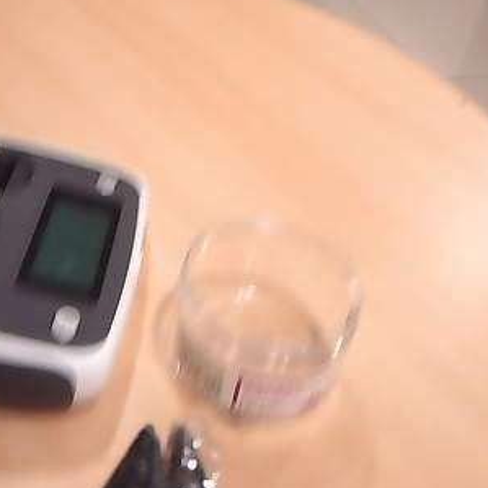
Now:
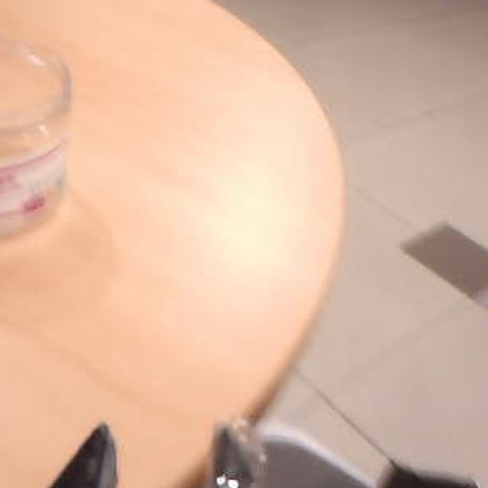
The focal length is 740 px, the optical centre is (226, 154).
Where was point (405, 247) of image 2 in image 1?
out of view
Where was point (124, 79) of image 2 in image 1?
[402, 230]
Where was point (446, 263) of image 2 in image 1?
out of view
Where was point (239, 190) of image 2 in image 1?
out of view
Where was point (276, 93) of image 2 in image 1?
out of view
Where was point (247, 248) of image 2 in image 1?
out of view
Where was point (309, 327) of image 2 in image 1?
out of view
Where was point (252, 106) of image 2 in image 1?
out of view
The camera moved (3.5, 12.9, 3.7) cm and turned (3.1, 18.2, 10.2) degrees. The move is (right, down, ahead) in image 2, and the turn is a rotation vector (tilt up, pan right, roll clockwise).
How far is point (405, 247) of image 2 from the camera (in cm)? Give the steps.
In image 1: out of view, so can't triangulate
Estimated depth ≈ 167.1 cm
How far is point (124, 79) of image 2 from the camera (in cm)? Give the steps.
In image 1: (402, 230)
Lens distortion: small
Without the rotation = (402, 230) rotated by (-3.1, -18.2, -10.2) degrees = (179, 257)
Parallax in y = 257 - 79 = 178 px
Pixels from centre = 257 - 154 = 103 px
Depth = (focal length · move down - pixels from centre · move ahead) / parallax = (740 · 12.9 - 103 · 3.7) / 178 = (9546 - 381.1) / 178 = 9164.9 / 178 = 51.5 cm
